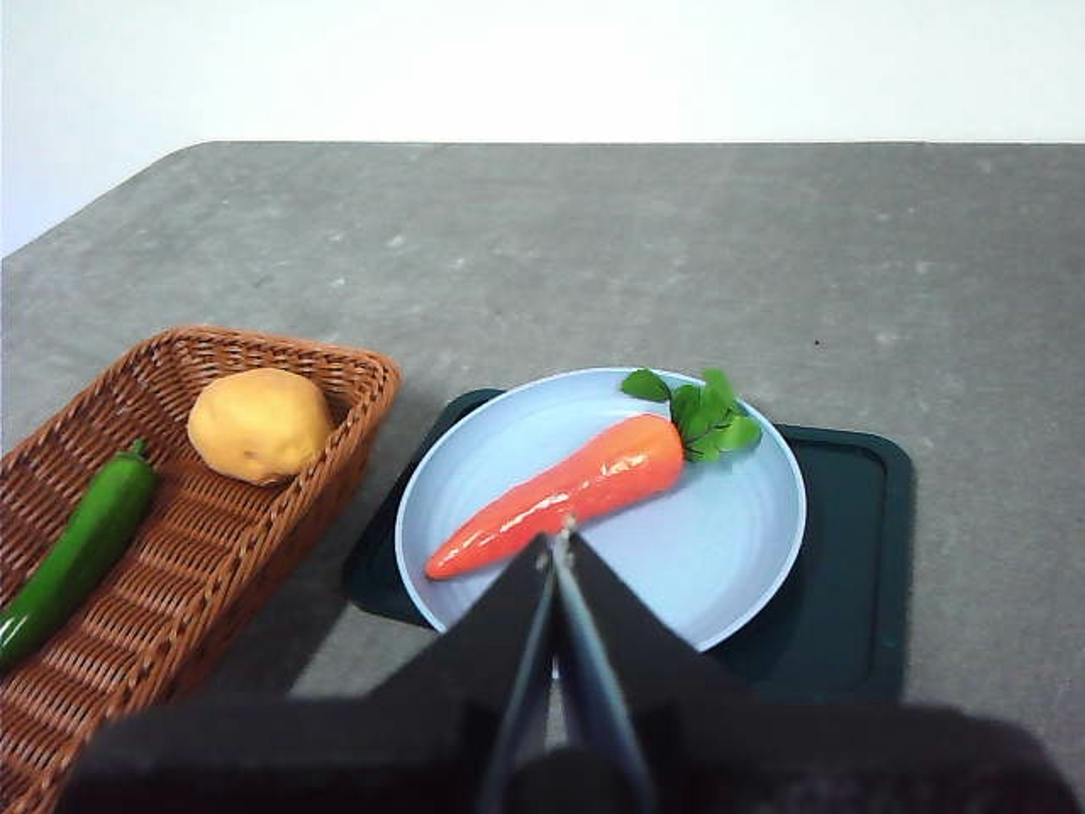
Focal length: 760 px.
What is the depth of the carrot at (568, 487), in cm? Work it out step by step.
True span ≈ 12.2 cm
Endpoints: (450, 538), (681, 439)
Span in pixels = √((681 − 450)² + (538 − 439)²) = 251 px
Depth = focal length × true span ÷ span in pixels = 760 × 12.2 ÷ 251 = 36.9 cm
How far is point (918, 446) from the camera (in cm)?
40.1
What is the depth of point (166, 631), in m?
0.31
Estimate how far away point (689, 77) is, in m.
0.68
